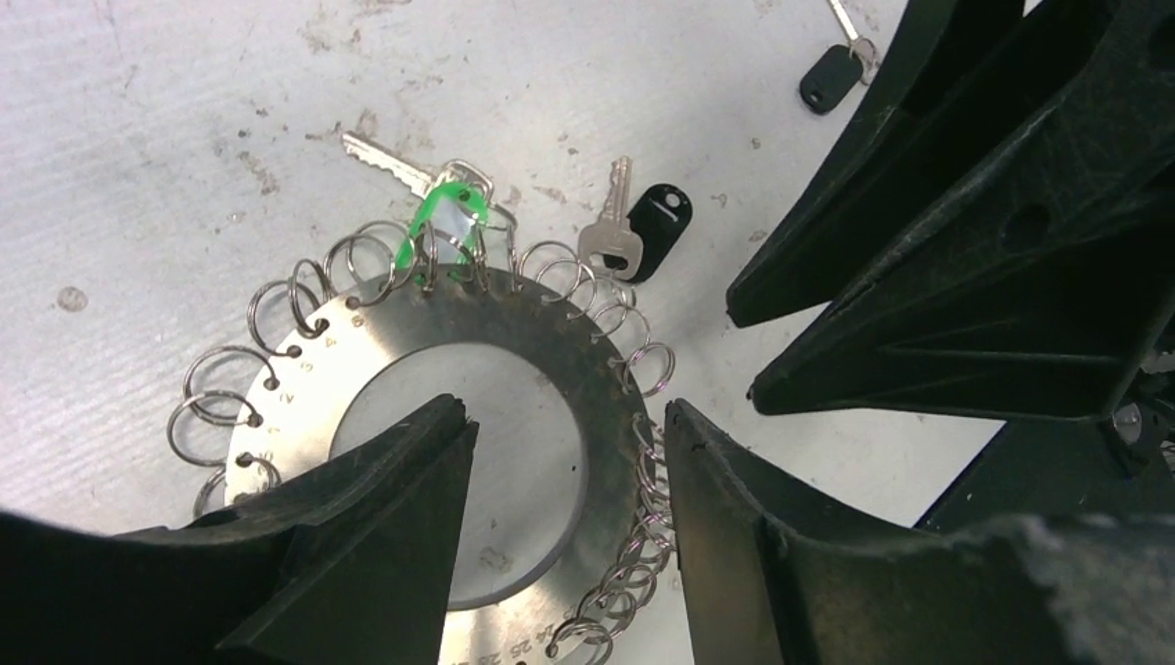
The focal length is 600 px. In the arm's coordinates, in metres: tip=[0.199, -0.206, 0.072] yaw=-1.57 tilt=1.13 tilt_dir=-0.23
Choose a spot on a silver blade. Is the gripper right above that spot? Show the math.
Silver blade: at (360, 148)
Going straight down, the gripper lands at: (491, 421)
Error right in the image ~ -0.049 m
Error up in the image ~ 0.089 m
Image right, in the arm's axes = (cos(yaw), sin(yaw)) = (cos(-1.57), sin(-1.57)) = (0.001, -1.000)
Image up, in the arm's axes = (-sin(yaw), cos(yaw)) = (1.000, 0.001)
Move = error right * image right + error up * image up = -0.049 * (0.001, -1.000) + 0.089 * (1.000, 0.001) = (0.089, 0.049) m
Goal = tip + move = (0.199, -0.206) + (0.089, 0.049) = (0.288, -0.157) m
Distance to move = sqrt(0.089**2 + 0.049**2) = 0.102 m
Lined up (within 0.02 m)? 0.102 >= 0.02, so no
